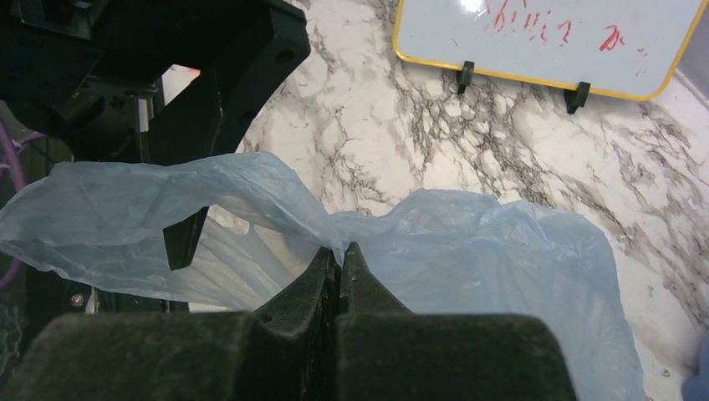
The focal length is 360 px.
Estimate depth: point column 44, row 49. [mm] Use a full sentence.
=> Along the camera's viewing axis, point column 44, row 49 is 121 millimeters out.
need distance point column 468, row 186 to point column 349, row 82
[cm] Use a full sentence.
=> Measured in 3D, the distance from point column 468, row 186 to point column 349, row 82 is 21.5 centimeters.
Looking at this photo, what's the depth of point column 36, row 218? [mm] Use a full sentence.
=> From the viewpoint of this photo, point column 36, row 218 is 156 millimeters away.
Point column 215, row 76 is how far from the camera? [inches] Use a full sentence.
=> The camera sees point column 215, row 76 at a depth of 5.7 inches.
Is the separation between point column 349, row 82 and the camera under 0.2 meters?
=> no
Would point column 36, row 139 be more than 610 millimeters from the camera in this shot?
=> no
